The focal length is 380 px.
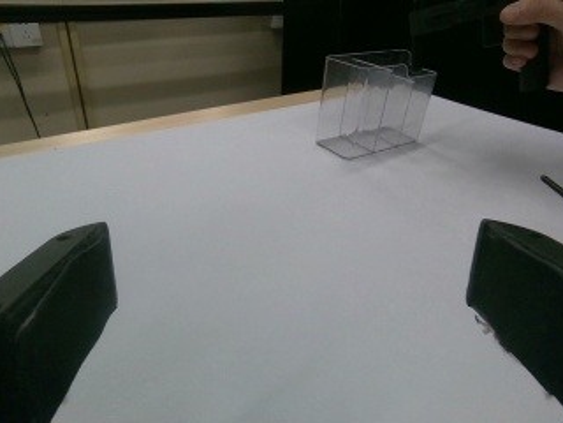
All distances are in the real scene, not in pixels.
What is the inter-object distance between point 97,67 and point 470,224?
1445mm

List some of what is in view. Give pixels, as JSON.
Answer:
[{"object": "clear compartmented organiser", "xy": [373, 104]}]

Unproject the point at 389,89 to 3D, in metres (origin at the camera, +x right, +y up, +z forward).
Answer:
(0.114, 0.130, 0.413)

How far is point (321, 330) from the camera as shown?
0.232m

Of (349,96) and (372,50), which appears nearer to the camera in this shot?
(349,96)

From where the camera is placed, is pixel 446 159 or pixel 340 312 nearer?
pixel 340 312

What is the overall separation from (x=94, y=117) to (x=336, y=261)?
146.1cm

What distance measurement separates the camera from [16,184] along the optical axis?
335mm

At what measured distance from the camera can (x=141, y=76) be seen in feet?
4.918

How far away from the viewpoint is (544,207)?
0.382m

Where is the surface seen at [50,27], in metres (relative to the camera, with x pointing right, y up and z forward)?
(-0.774, 0.616, 1.214)

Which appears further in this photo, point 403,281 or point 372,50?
point 372,50

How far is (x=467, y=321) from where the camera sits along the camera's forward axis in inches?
9.84

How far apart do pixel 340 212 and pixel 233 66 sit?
5.182 ft

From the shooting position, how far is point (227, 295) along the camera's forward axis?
0.249 metres

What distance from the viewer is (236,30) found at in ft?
5.510

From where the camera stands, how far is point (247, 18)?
1.683 m

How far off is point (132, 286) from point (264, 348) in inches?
3.84
